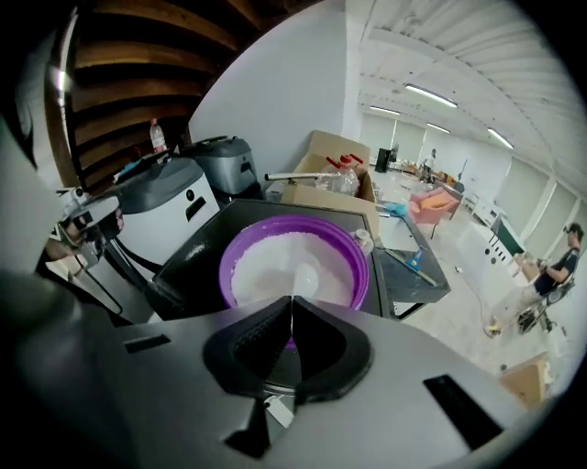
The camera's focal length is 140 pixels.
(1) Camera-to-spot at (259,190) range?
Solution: 54 in
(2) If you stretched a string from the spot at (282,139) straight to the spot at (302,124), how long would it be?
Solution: 9 in
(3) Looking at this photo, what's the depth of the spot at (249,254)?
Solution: 7 in
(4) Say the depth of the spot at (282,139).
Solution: 47 in
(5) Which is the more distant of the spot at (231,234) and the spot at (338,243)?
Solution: The spot at (231,234)
